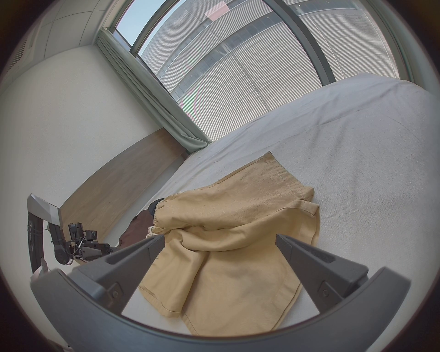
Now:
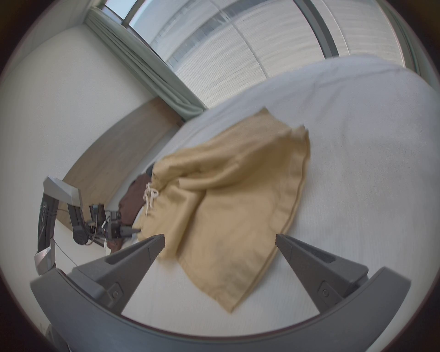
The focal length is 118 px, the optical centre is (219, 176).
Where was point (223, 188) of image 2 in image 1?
[228, 252]
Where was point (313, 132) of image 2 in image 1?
[322, 191]
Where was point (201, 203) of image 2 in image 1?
[205, 266]
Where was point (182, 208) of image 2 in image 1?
[187, 269]
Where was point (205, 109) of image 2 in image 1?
[209, 143]
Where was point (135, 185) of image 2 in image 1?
[137, 222]
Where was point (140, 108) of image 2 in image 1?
[146, 138]
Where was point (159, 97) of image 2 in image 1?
[164, 129]
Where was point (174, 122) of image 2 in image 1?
[179, 154]
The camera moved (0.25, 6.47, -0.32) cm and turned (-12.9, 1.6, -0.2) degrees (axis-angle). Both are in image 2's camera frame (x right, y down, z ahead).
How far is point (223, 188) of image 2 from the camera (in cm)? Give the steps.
Same point in image 1: (228, 252)
Lens distortion: too large to triangulate
Depth by eye ≈ 20.6 cm
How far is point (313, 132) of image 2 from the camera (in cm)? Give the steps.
Same point in image 1: (322, 191)
Lens distortion: too large to triangulate
Depth by eye ≈ 16.6 cm
